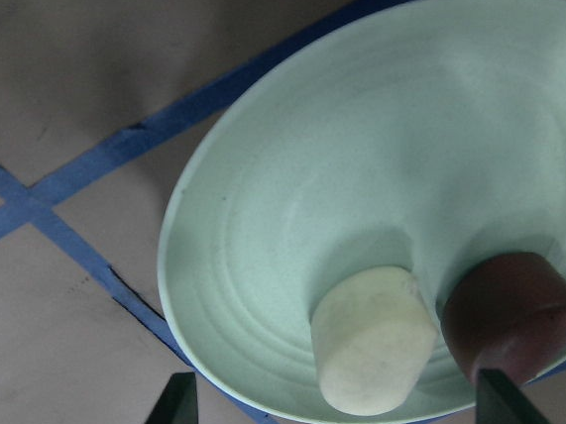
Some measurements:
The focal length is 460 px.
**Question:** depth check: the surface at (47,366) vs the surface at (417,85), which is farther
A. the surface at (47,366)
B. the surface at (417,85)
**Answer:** A.

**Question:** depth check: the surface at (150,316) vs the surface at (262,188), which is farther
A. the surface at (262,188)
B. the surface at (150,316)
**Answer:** B.

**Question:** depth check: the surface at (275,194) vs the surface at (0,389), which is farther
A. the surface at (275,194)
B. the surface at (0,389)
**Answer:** B.

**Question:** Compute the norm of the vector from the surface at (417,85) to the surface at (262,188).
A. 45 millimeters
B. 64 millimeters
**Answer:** B.

